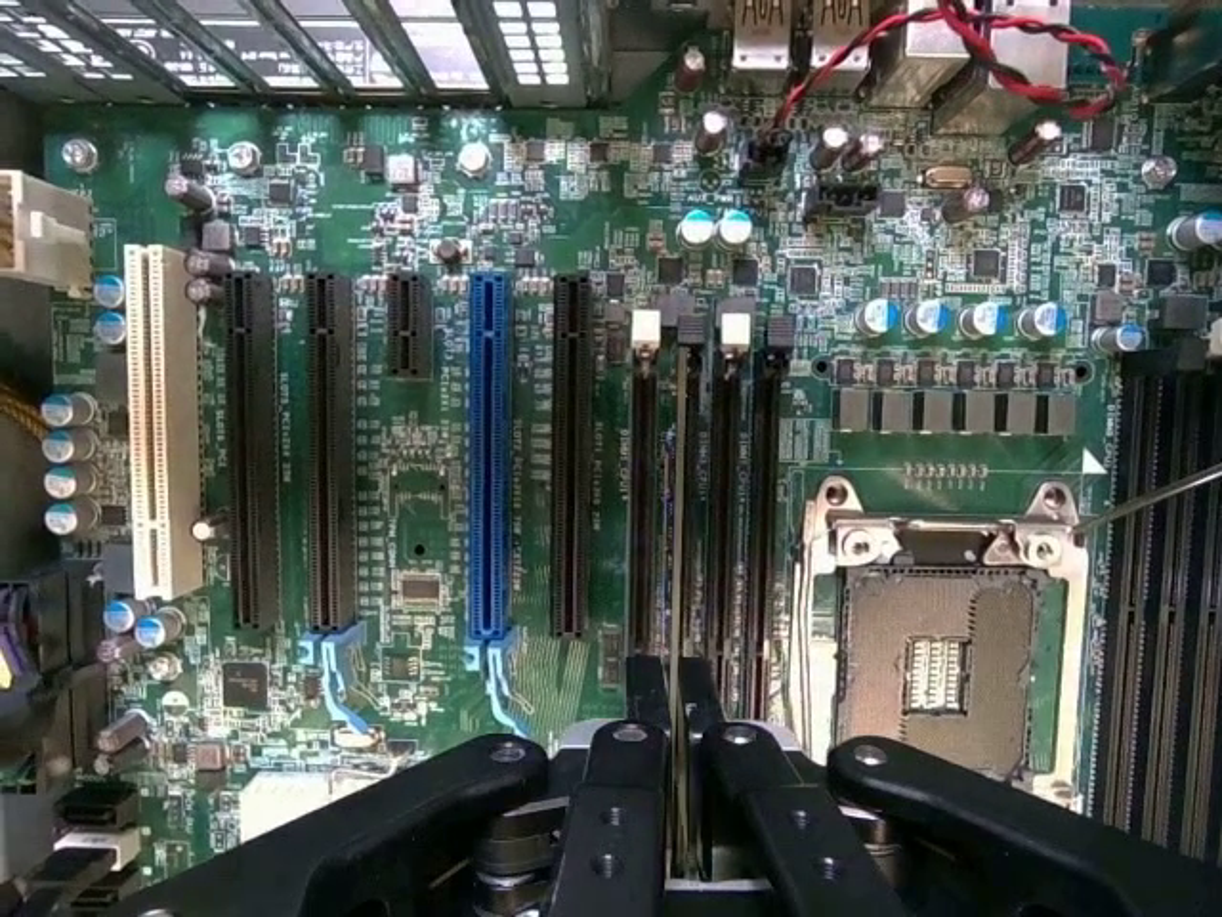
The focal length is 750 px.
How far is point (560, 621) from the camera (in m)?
0.188
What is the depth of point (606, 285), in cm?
19.0
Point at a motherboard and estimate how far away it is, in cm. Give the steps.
Pixel: (455, 411)
Edge pixels: (49, 485), (1117, 404)
Span in pixels = √((1117 - 49)² + (485 - 404)²) = 1071 px
Actual span ≈ 27.2 cm
Distance from the camera = focal length · actual span / span in pixels = 750 · 27.2 / 1071 = 19.0 cm
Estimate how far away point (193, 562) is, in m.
0.191
